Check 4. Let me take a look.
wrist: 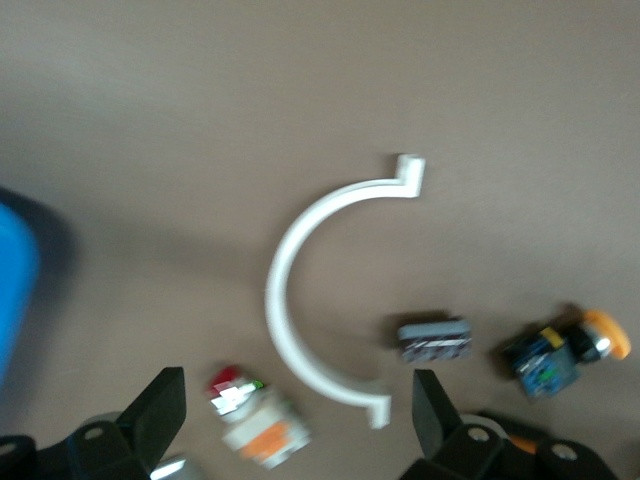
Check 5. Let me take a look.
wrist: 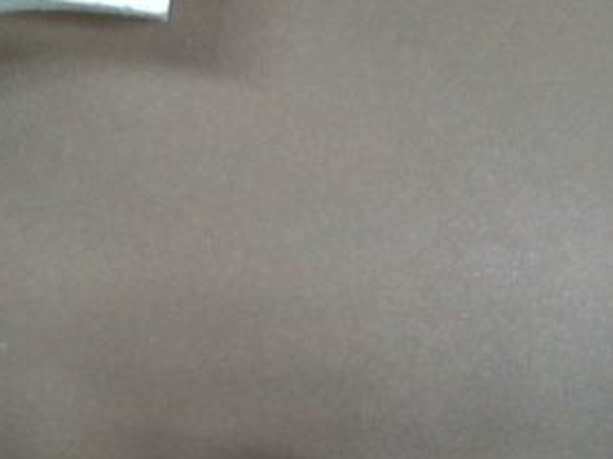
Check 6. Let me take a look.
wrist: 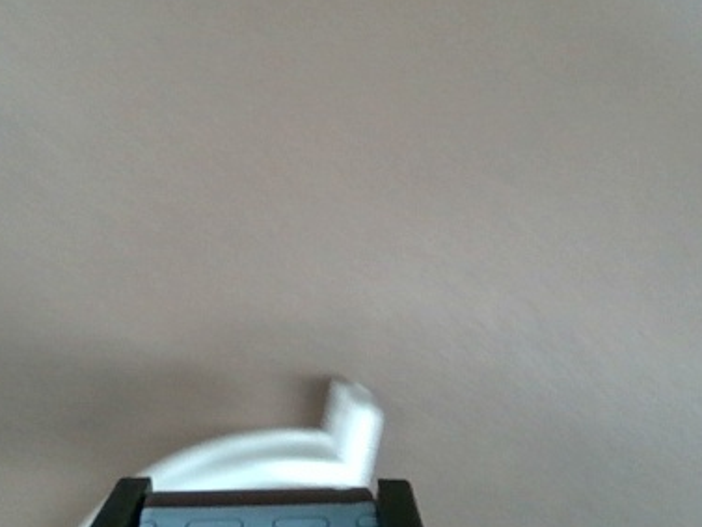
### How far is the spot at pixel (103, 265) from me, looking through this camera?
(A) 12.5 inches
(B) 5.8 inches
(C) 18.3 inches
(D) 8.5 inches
(D) 8.5 inches

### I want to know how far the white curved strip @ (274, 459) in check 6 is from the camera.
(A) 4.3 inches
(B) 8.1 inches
(B) 8.1 inches

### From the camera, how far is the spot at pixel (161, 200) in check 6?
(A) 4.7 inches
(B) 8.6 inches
(B) 8.6 inches

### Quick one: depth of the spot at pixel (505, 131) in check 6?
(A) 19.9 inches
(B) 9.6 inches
(B) 9.6 inches

